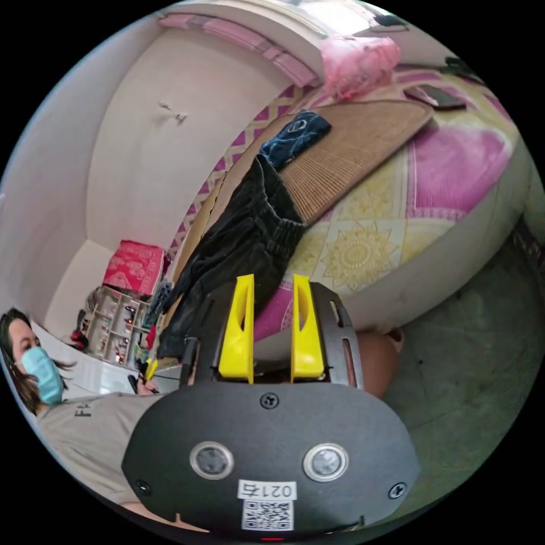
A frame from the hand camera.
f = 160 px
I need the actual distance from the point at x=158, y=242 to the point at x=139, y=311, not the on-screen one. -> I'd say 146.2 centimetres.
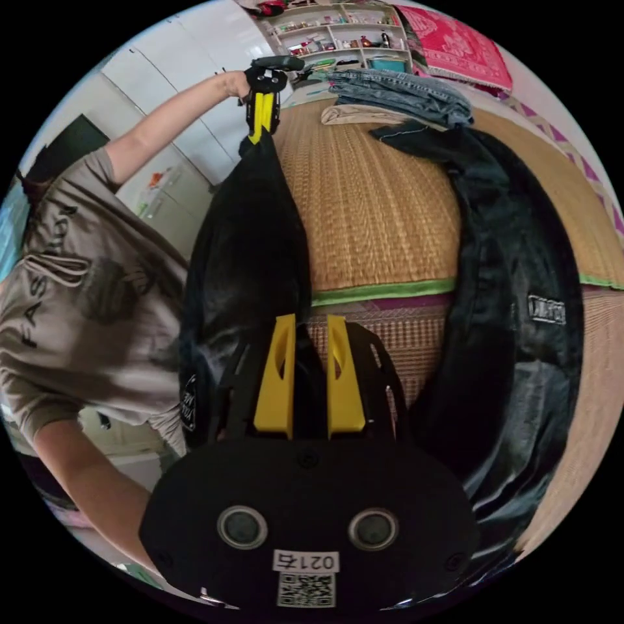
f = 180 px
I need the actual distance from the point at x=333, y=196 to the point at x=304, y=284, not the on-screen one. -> I'd say 19.1 centimetres.
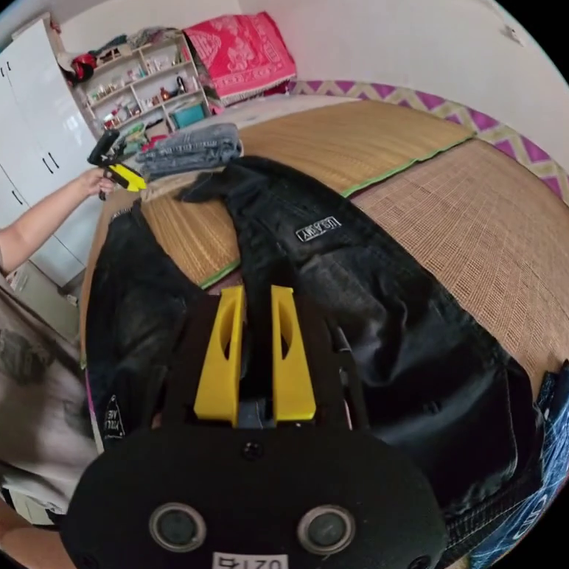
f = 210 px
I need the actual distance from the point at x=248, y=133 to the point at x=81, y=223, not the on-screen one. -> I'd say 219.7 centimetres.
